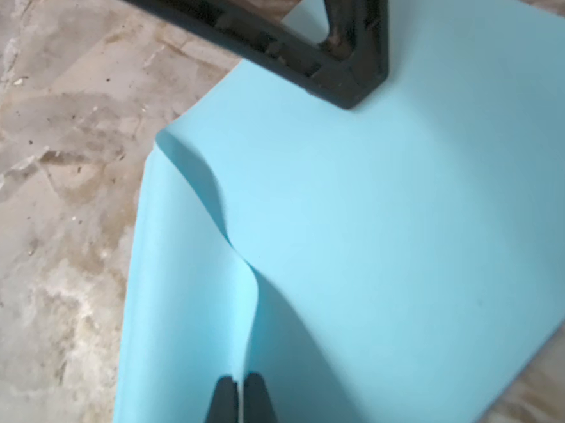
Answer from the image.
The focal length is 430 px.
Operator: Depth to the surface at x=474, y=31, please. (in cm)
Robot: 11.7
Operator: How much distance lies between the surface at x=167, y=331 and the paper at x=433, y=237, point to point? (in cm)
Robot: 6.7
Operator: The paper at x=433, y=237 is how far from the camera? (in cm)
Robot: 10.5
